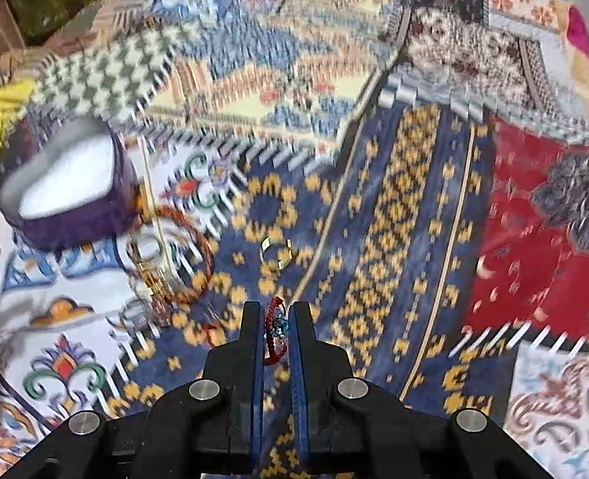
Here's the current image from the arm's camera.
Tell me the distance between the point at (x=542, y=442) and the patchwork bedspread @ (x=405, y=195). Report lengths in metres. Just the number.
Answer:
0.152
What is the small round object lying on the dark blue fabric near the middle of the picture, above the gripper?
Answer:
A ring
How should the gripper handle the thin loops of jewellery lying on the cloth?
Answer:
Grip them gently by the rim so they don't bend or snag the fabric.
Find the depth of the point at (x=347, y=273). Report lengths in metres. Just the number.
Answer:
0.211
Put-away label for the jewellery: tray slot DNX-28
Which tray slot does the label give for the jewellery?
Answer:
Tray slot DNX-28
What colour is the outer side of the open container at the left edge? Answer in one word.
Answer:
Purple
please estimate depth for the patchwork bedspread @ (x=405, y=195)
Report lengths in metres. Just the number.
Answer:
0.216
